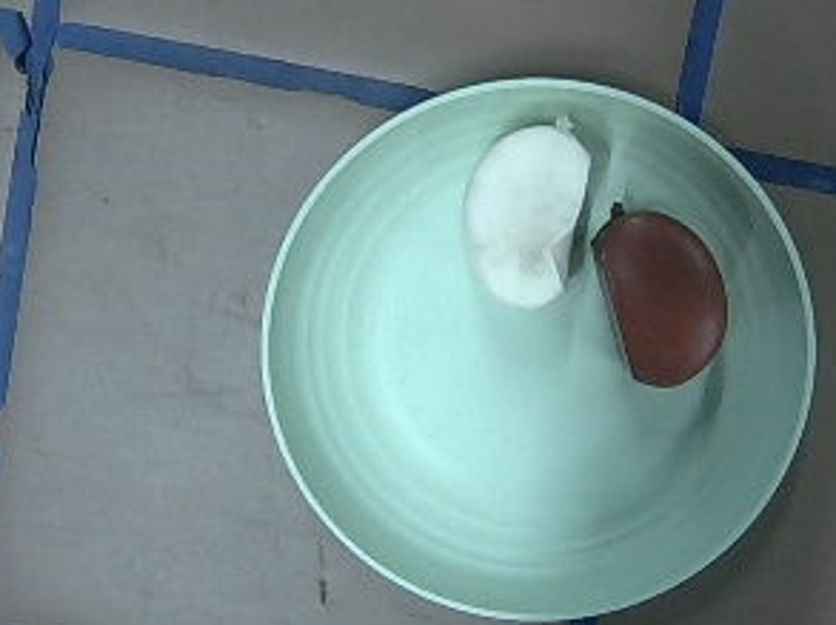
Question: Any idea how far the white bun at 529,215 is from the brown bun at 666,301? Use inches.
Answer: 2.2 inches.

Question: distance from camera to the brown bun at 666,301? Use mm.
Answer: 459 millimeters.

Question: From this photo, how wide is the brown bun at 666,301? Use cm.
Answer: 4.0 centimeters.

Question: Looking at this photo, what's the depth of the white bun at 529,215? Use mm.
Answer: 458 millimeters.

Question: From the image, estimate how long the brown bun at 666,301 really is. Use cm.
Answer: 6.1 centimeters.

